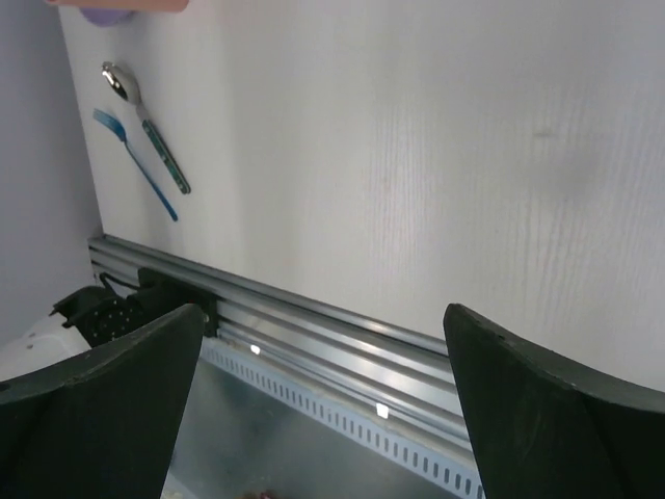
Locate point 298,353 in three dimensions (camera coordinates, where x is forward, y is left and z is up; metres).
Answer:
(0.479, 0.040, -0.119)

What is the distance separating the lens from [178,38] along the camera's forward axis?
461mm

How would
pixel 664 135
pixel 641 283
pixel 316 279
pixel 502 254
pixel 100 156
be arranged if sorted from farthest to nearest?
pixel 100 156
pixel 316 279
pixel 502 254
pixel 641 283
pixel 664 135

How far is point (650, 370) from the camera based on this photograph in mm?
258

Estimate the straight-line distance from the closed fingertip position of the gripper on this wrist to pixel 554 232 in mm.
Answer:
198

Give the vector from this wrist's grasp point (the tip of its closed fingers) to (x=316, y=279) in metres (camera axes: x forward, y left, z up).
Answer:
(0.276, 0.013, -0.007)

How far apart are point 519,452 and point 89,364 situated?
0.098 m

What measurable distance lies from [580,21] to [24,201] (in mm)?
823

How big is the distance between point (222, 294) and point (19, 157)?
461 millimetres

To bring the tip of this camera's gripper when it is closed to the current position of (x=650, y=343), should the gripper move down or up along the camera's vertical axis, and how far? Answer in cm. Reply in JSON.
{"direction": "down", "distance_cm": 3.7}

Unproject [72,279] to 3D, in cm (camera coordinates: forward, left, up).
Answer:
(78.4, 50.6, -5.1)

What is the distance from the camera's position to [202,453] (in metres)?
0.718

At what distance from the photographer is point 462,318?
5.17 inches

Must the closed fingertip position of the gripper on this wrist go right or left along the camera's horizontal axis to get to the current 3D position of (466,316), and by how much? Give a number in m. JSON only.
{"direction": "right", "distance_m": 0.046}

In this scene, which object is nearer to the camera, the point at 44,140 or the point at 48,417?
the point at 48,417

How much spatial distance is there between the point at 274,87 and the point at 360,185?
131mm

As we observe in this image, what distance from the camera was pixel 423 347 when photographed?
0.369 meters

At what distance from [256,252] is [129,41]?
1.085 feet

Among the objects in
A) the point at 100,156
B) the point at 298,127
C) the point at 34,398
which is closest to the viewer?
the point at 34,398

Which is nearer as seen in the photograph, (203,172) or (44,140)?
(203,172)

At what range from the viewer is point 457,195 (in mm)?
306

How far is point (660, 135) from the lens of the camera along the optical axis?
22.4cm

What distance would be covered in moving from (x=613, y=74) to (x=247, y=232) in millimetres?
365

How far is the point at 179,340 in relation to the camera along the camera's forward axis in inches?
4.91

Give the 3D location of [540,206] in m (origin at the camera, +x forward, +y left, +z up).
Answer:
(0.272, -0.140, 0.031)

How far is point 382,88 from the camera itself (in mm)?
318

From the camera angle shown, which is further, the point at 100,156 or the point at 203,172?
the point at 100,156
